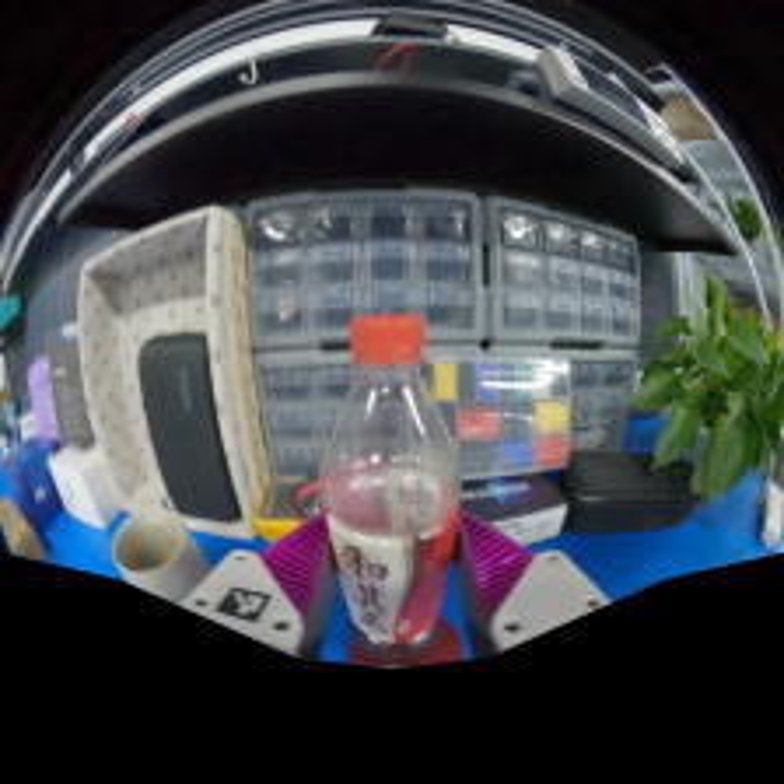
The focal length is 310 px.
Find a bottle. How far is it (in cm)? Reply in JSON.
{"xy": [390, 481], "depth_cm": 9.2}
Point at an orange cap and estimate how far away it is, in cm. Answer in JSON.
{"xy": [372, 337], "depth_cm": 9.1}
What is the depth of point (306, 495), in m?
0.263
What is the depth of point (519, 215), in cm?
26.3
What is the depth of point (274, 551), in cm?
9.7
